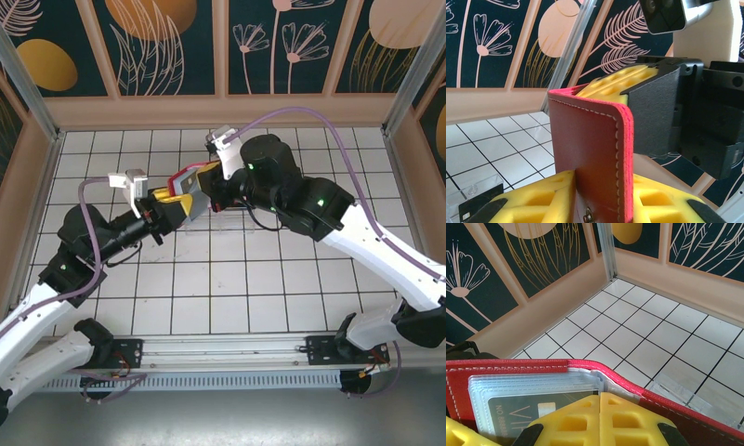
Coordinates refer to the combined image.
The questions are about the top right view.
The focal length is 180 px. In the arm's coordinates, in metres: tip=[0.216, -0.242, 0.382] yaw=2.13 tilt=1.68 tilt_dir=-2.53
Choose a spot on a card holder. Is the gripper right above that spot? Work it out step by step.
Card holder: pixel (586, 148)
Going straight down, the gripper lands at: (584, 199)
Error right in the picture ≈ -0.014 m
Error up in the picture ≈ -0.008 m (measured parallel to the ground, though from here the point appears above the landing spot)
Picture right, in the arm's axes = (cos(yaw), sin(yaw)) = (cos(2.13), sin(2.13)) = (-0.531, 0.848)
Picture up, in the arm's axes = (-sin(yaw), cos(yaw)) = (-0.848, -0.531)
Move = error right × picture right + error up × picture up = -0.014 × (-0.531, 0.848) + (-0.008) × (-0.848, -0.531) = (0.014, -0.008) m
Goal = tip + move = (0.216, -0.242) + (0.014, -0.008) = (0.230, -0.250) m
Length of the move = √(0.014² + (-0.008)²) = 0.016 m
Lined up (within 0.02 m)? 0.016 < 0.02, so yes
